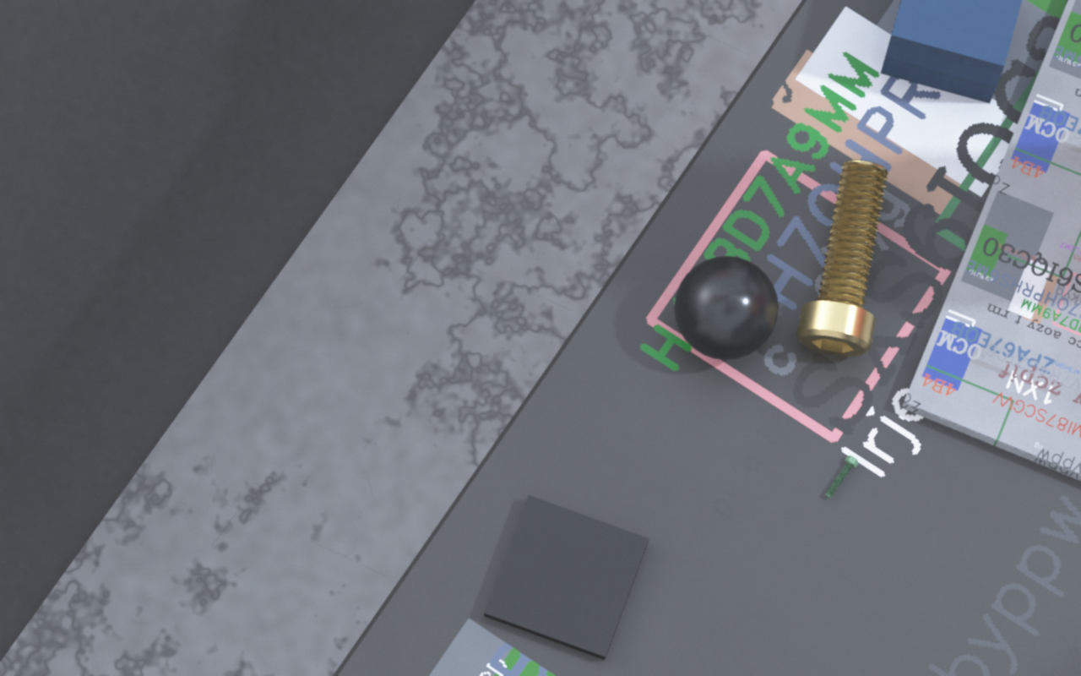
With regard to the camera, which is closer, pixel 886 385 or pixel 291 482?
pixel 886 385

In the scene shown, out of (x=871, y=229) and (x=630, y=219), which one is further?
(x=630, y=219)

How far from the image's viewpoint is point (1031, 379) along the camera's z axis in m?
1.69

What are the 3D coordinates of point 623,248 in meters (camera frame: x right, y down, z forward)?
(0.051, -0.055, 2.526)

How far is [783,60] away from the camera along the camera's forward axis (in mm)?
1733

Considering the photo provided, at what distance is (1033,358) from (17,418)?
66.0 cm

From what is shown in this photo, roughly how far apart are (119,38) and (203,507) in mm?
625

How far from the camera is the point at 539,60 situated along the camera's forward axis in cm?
255.8

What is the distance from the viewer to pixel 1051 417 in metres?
1.68

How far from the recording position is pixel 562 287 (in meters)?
2.52

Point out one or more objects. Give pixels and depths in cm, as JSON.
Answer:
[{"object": "ball", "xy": [726, 308], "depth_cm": 166.0}]

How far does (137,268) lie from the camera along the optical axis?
2.19 meters

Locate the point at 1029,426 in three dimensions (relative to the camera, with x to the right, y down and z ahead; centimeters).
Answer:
(20.1, 3.6, 168.2)

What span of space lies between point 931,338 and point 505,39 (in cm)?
90.9

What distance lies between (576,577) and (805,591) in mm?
94

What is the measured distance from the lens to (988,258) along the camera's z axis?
5.580ft

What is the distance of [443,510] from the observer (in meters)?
2.48
